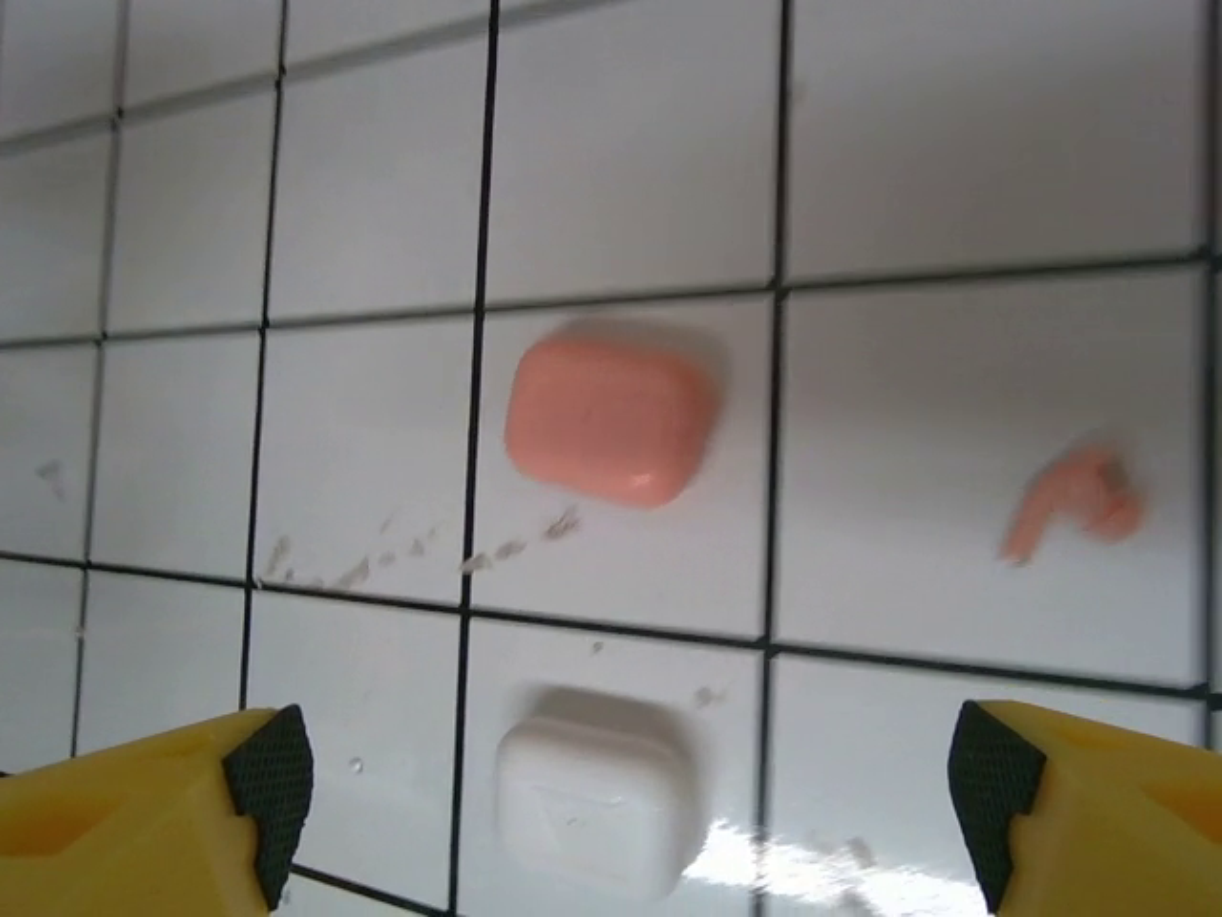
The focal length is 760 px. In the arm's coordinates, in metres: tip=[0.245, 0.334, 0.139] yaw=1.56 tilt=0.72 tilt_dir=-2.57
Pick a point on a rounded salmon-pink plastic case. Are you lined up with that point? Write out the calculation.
Rounded salmon-pink plastic case: at (611, 423)
Going straight down, the gripper lands at: (821, 639)
Gap right in the image ~ -0.049 m
Gap up in the image ~ 0.059 m
Image right, in the arm's axes = (cos(yaw), sin(yaw)) = (cos(1.56), sin(1.56)) = (0.011, 1.000)
Image up, in the arm's axes = (-sin(yaw), cos(yaw)) = (-1.000, 0.011)
Move = gap right * image right + gap up * image up = -0.049 * (0.011, 1.000) + 0.059 * (-1.000, 0.011) = (-0.060, -0.048) m
Target = tip + move = (0.245, 0.334) + (-0.060, -0.048) = (0.185, 0.286) m
Length of the move = sqrt((-0.060)**2 + (-0.048)**2) = 0.077 m
Lined up (within 0.02 m)? 0.077 >= 0.02, so no
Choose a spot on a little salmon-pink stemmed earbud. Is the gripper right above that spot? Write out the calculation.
Little salmon-pink stemmed earbud: at (1074, 501)
Going straight down, the gripper lands at: (821, 639)
Gap right in the image ~ 0.062 m
Gap up in the image ~ 0.034 m
Image right, in the arm's axes = (cos(yaw), sin(yaw)) = (cos(1.56), sin(1.56)) = (0.011, 1.000)
Image up, in the arm's axes = (-sin(yaw), cos(yaw)) = (-1.000, 0.011)
Move = gap right * image right + gap up * image up = 0.062 * (0.011, 1.000) + 0.034 * (-1.000, 0.011) = (-0.033, 0.062) m
Target = tip + move = (0.245, 0.334) + (-0.033, 0.062) = (0.212, 0.396) m
Length of the move = sqrt((-0.033)**2 + 0.062**2) = 0.070 m
Lined up (within 0.02 m)? 0.070 >= 0.02, so no
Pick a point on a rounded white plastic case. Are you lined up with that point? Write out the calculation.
Rounded white plastic case: at (596, 793)
Going straight down, the gripper lands at: (821, 639)
Gap right in the image ~ -0.067 m
Gap up in the image ~ -0.047 m
Image right, in the arm's axes = (cos(yaw), sin(yaw)) = (cos(1.56), sin(1.56)) = (0.011, 1.000)
Image up, in the arm's axes = (-sin(yaw), cos(yaw)) = (-1.000, 0.011)
Move = gap right * image right + gap up * image up = -0.067 * (0.011, 1.000) + (-0.047) * (-1.000, 0.011) = (0.046, -0.068) m
Target = tip + move = (0.245, 0.334) + (0.046, -0.068) = (0.291, 0.266) m
Length of the move = sqrt(0.046**2 + (-0.068)**2) = 0.082 m
Lined up (within 0.02 m)? 0.082 >= 0.02, so no
